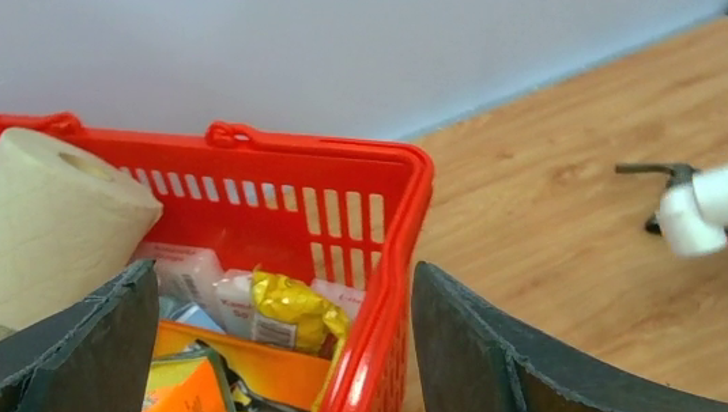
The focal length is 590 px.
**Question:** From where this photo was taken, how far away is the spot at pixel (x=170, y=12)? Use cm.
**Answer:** 57.2cm

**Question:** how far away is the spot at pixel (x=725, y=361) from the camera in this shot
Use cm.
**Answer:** 49.2cm

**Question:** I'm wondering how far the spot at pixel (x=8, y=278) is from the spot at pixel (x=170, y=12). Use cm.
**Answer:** 33.5cm

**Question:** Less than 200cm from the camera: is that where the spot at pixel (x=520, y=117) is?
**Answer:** yes

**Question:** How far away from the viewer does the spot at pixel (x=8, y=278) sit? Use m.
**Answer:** 0.339m

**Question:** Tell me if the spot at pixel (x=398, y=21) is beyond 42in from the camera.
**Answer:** no

